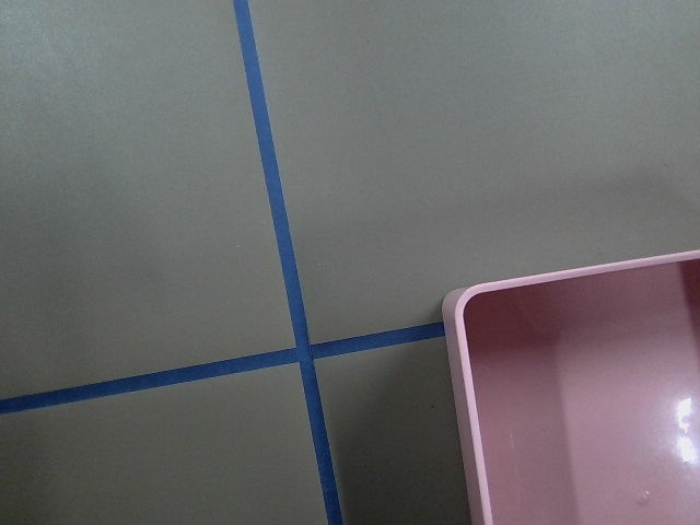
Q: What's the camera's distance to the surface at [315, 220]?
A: Roughly 34.1 centimeters.
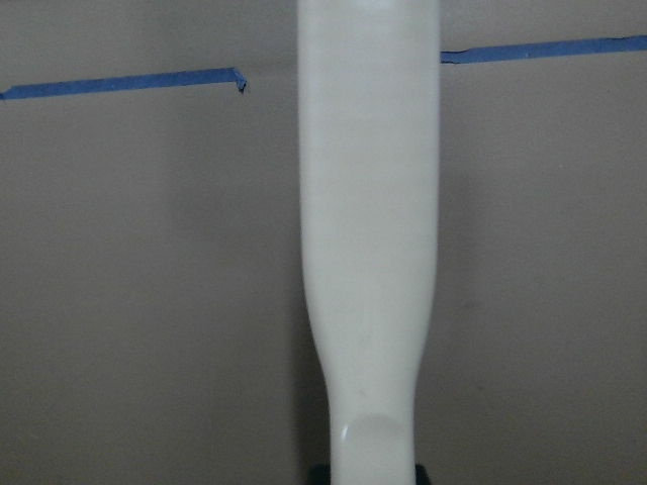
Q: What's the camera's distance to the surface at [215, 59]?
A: Roughly 33.3 centimeters.
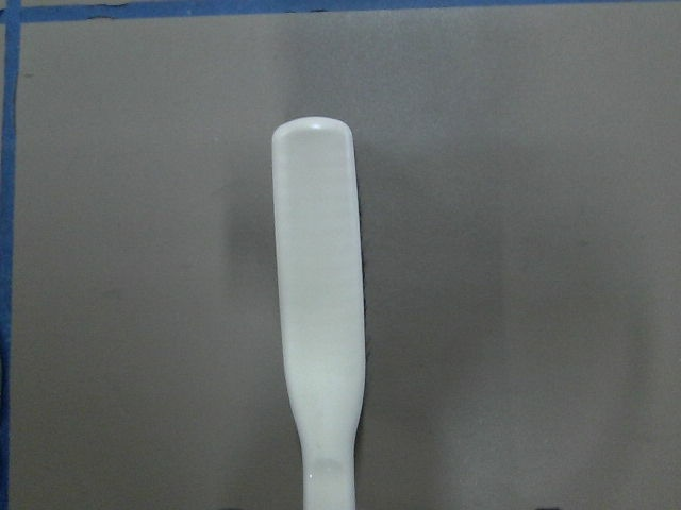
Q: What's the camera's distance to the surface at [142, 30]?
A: Roughly 29.1 centimeters.
